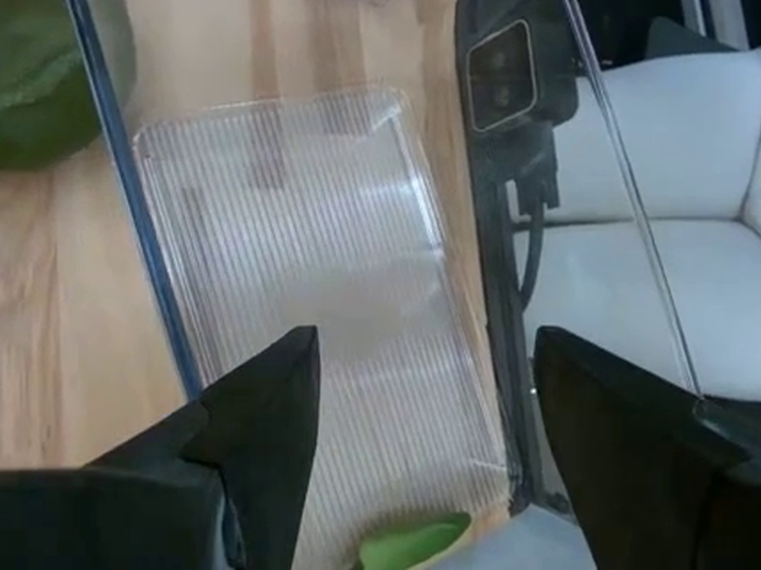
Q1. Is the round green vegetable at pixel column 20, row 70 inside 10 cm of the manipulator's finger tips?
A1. Nope

